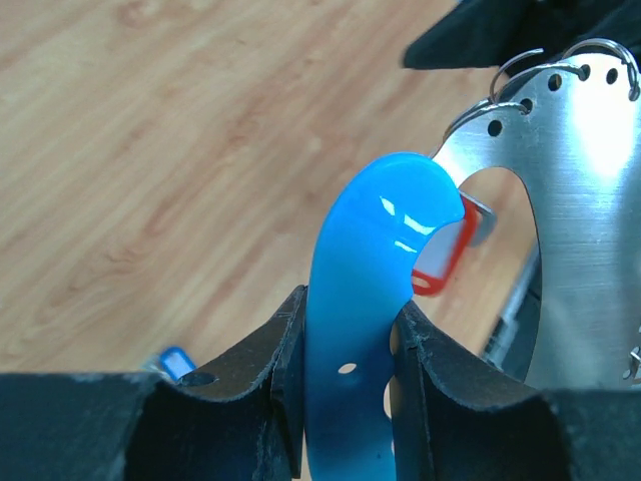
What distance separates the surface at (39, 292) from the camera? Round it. 41 centimeters
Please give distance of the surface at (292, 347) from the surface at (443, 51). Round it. 24 centimeters
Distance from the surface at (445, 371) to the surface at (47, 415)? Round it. 6 centimeters
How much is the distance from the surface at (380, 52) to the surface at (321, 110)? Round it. 13 centimeters
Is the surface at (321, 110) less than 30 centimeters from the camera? No
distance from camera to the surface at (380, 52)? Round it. 58 centimeters
